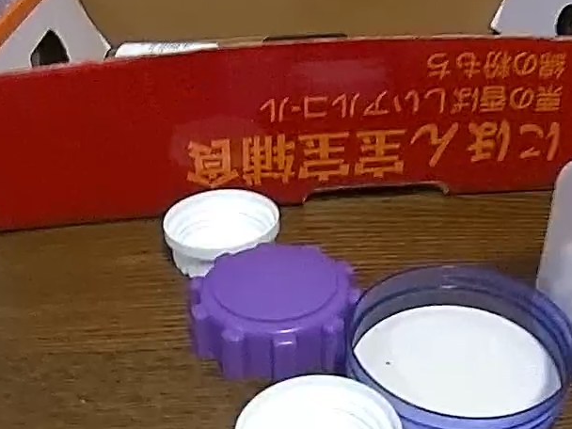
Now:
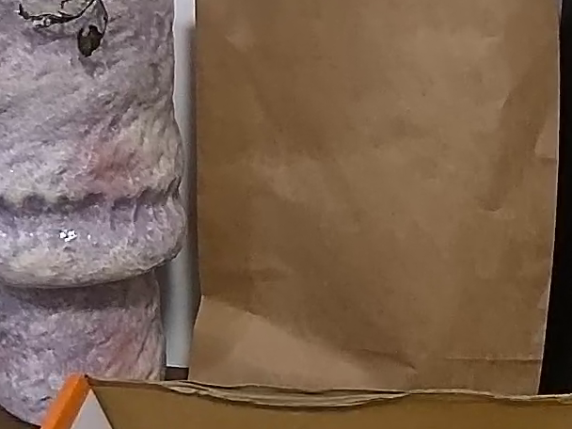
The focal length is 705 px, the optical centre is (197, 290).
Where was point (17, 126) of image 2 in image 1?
out of view
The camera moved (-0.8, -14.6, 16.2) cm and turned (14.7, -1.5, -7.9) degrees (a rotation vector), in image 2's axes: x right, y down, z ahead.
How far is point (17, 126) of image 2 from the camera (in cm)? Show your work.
In image 1: out of view, so can't triangulate
Depth ≈ 32.0 cm
